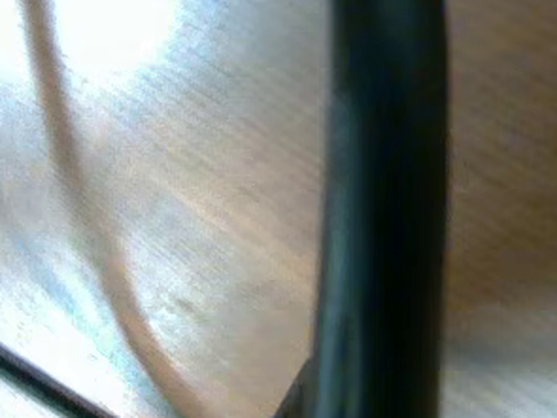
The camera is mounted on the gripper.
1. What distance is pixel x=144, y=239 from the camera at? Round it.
12 cm
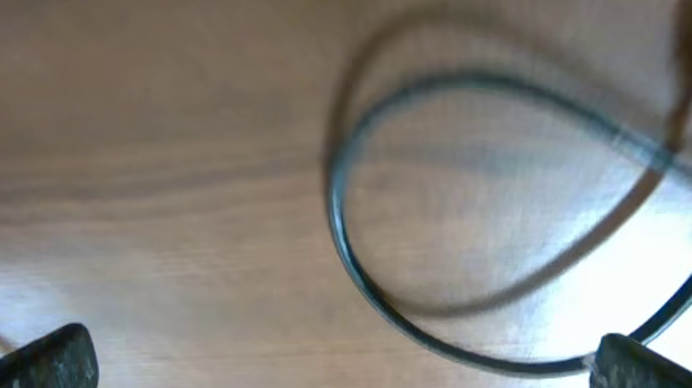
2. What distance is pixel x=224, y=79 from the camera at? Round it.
17 cm
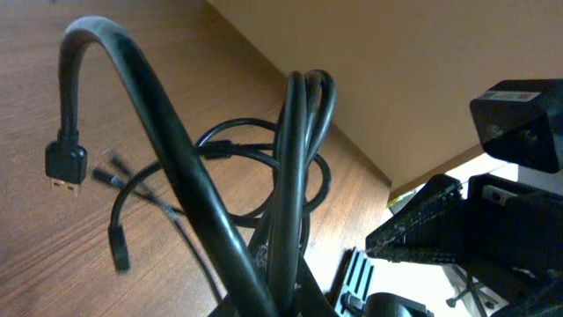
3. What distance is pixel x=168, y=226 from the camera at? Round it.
41 cm
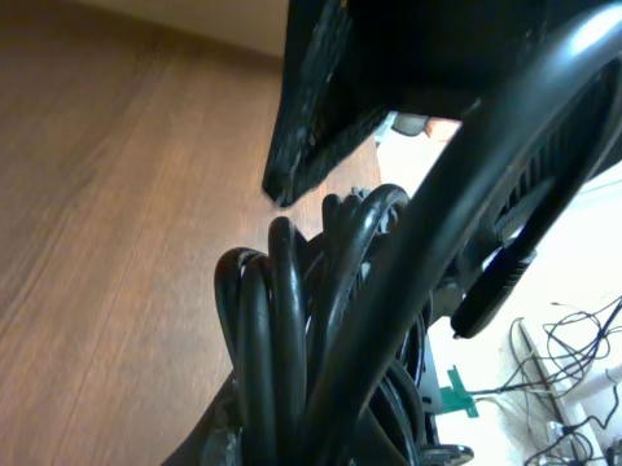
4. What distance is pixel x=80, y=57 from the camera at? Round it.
62 cm
